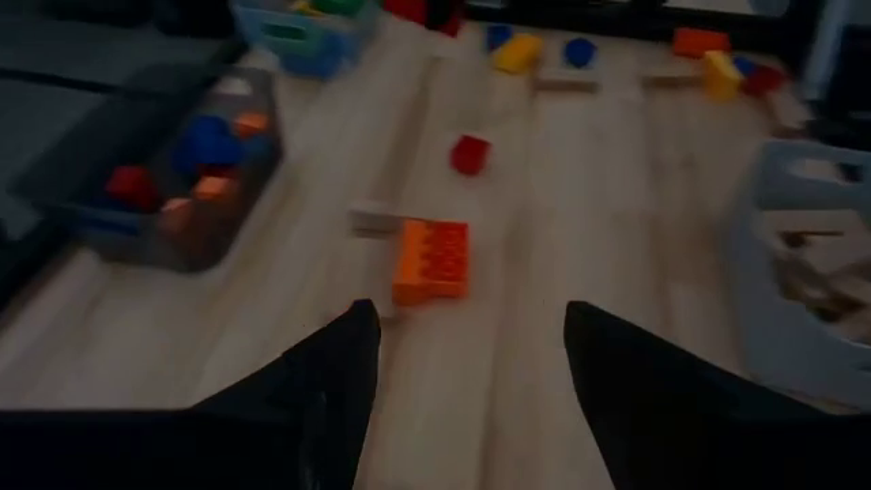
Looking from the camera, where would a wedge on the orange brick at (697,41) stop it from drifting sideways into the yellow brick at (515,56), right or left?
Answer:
left
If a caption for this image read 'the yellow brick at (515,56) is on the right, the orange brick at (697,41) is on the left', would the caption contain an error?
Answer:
yes
